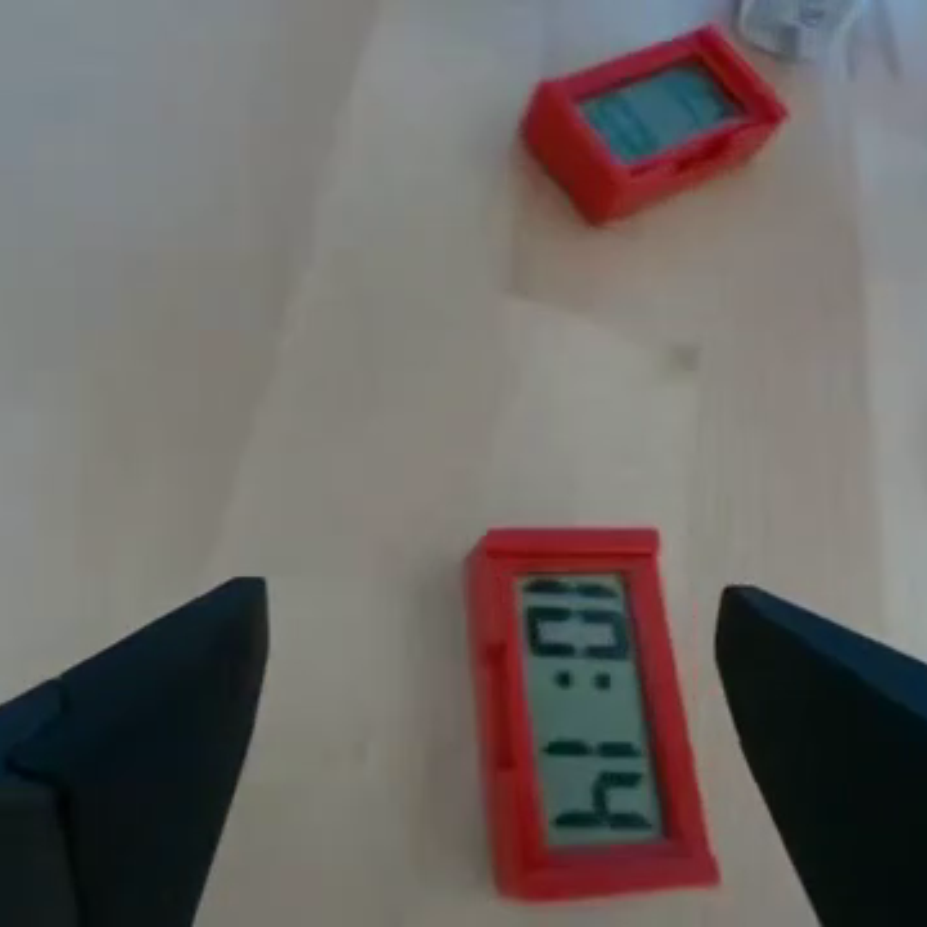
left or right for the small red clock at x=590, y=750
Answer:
right
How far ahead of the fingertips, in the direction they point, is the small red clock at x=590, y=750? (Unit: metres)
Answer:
0.022
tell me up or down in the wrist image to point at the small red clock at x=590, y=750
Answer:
down
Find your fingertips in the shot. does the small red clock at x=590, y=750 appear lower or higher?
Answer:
lower
